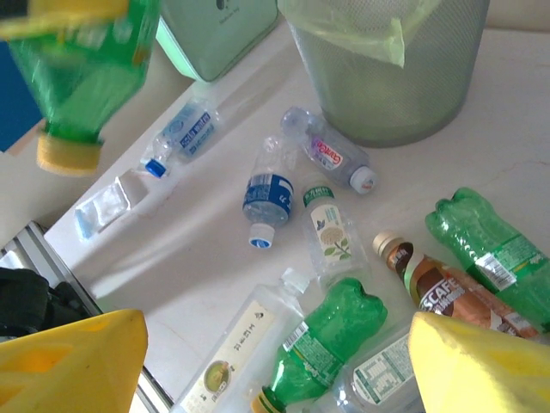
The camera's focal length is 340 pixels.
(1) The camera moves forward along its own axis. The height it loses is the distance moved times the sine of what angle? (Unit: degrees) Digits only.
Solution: 52
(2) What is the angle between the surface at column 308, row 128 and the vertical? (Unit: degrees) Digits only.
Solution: 85
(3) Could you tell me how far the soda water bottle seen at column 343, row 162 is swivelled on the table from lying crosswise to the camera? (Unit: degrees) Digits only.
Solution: 58
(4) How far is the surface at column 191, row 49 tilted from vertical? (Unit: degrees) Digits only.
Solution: 1
